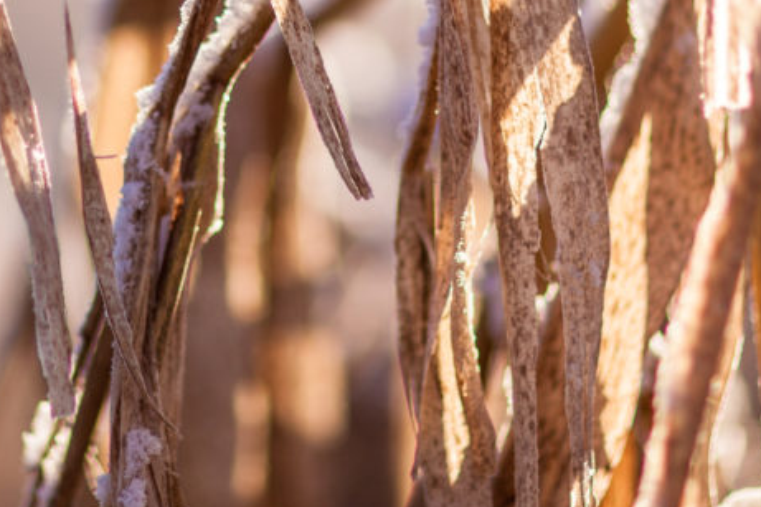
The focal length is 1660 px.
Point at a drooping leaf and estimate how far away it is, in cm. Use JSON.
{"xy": [30, 208], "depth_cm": 37.5}
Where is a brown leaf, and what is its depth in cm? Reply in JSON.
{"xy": [545, 103], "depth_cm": 37.1}
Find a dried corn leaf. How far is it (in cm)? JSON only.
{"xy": [748, 124], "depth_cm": 31.1}
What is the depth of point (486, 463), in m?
0.385
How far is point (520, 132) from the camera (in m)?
0.374
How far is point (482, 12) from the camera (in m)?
0.365
